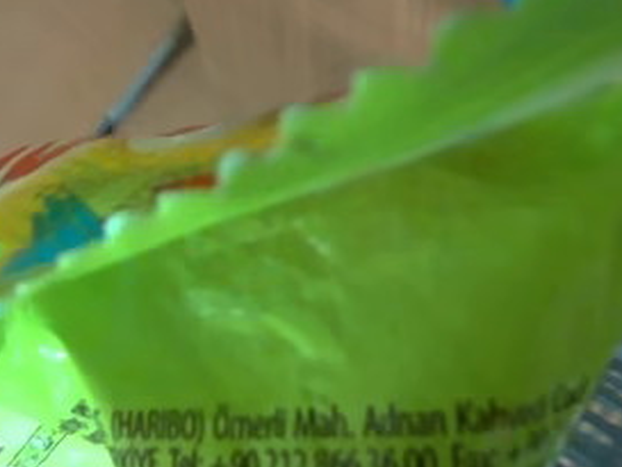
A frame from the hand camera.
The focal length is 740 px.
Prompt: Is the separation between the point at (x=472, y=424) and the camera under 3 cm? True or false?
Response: False.

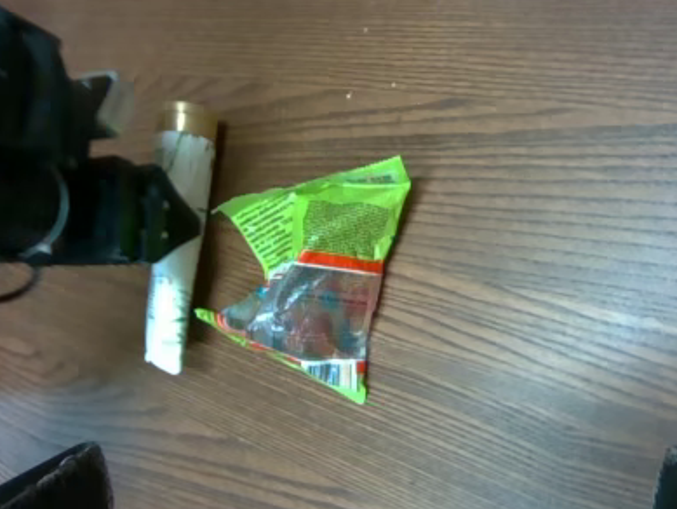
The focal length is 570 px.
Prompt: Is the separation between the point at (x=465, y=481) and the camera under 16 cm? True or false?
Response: False.

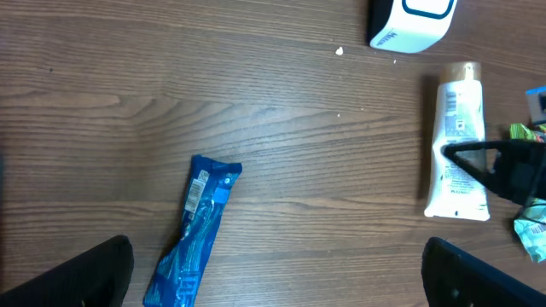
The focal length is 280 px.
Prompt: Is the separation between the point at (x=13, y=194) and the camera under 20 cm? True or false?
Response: False.

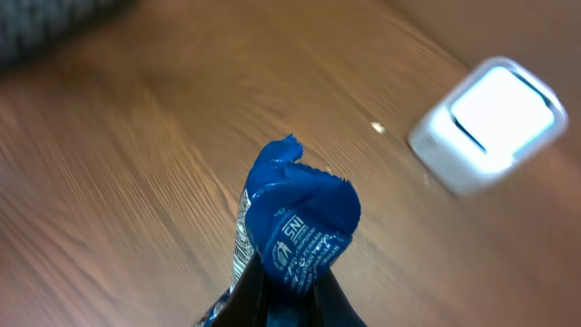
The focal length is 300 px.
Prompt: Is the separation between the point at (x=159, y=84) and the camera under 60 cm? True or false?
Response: True.

